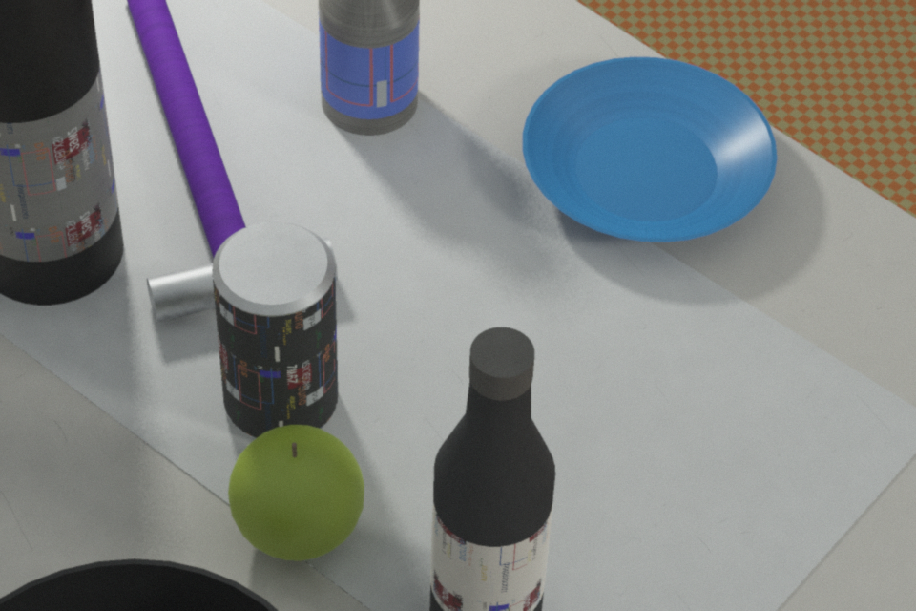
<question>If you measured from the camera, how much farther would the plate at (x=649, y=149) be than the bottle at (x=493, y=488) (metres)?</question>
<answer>0.35 meters.</answer>
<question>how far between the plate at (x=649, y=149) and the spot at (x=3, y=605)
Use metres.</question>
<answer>0.55 meters.</answer>
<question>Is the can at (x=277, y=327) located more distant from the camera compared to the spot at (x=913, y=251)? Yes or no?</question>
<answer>No.</answer>
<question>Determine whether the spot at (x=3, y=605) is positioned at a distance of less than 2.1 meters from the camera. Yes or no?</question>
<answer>Yes.</answer>
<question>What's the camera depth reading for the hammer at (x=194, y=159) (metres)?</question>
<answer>1.41 meters.</answer>
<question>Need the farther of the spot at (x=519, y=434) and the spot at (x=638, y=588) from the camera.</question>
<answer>The spot at (x=638, y=588).</answer>
